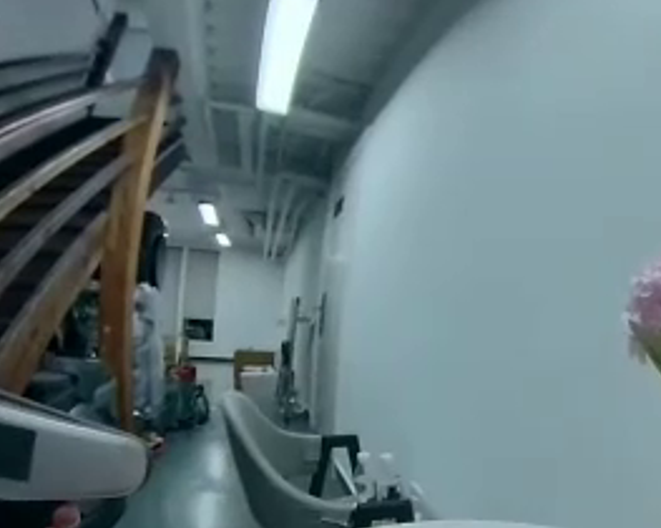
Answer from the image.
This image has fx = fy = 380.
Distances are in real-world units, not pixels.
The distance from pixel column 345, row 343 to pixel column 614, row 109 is 2.16 m.
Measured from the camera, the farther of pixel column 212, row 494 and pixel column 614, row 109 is pixel column 212, row 494.
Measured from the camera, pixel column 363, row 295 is 2.27 m away.
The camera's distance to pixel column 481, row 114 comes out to 1.21 m.
